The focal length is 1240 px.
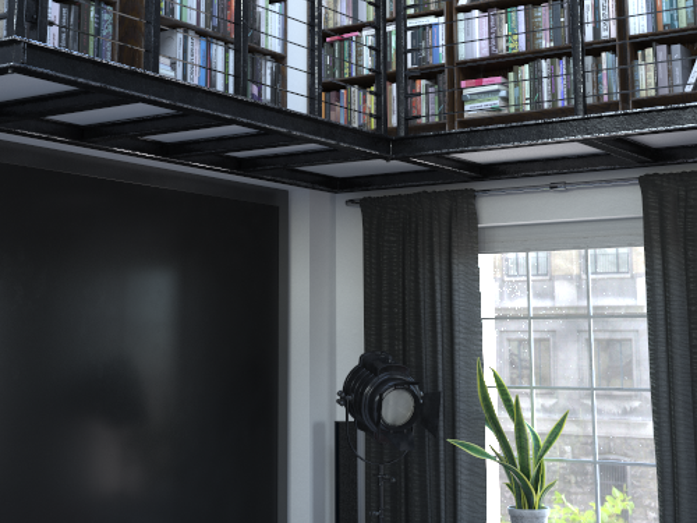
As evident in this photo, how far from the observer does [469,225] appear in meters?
6.27

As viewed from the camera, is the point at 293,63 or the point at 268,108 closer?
the point at 268,108

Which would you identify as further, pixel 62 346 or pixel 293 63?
pixel 293 63

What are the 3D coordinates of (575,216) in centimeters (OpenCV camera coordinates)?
(110, -22, 606)

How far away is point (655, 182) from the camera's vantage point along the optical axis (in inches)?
226

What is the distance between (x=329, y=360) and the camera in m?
6.72

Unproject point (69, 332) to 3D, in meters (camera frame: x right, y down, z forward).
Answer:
(-1.19, 0.30, 5.29)

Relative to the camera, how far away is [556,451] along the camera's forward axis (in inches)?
245

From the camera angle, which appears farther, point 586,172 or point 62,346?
point 586,172

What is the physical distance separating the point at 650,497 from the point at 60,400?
9.02 ft

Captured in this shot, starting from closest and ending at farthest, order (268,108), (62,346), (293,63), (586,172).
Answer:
(268,108), (62,346), (586,172), (293,63)

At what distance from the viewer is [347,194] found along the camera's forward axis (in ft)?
22.3

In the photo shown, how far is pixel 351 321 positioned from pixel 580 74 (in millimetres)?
2198

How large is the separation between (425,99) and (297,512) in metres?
2.23

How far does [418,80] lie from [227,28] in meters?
1.11

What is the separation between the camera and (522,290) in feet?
20.9

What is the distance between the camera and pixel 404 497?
6365mm

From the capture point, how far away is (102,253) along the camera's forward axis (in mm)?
5470

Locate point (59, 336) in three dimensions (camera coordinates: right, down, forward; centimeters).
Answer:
(-122, 31, 524)

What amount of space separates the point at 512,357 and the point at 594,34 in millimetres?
1692

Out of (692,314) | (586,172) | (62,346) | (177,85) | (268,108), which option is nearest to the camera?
(177,85)

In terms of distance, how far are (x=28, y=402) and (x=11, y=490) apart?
345mm

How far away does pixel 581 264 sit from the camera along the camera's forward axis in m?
6.19
